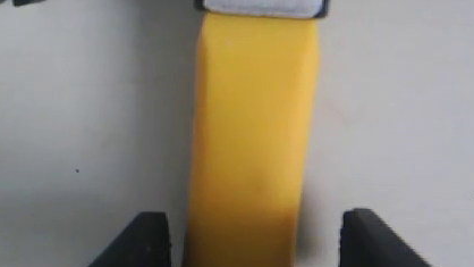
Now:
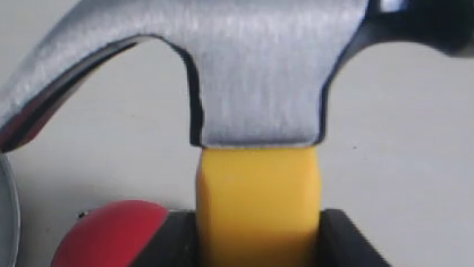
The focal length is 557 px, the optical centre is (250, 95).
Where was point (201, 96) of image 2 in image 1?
moved
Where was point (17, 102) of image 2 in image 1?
moved
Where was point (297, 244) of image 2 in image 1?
moved
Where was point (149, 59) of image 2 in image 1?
out of view
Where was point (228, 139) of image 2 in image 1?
moved
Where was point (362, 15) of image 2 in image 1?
moved
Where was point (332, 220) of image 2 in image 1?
on the gripper
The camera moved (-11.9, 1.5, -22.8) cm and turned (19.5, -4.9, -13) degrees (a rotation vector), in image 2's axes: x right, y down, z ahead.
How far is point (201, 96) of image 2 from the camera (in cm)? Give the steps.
Match in image 1: it moved, so can't triangulate
Depth by eye: about 9.4 cm
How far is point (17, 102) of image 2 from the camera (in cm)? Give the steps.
Match in image 1: it moved, so can't triangulate
Depth by eye: about 9.7 cm
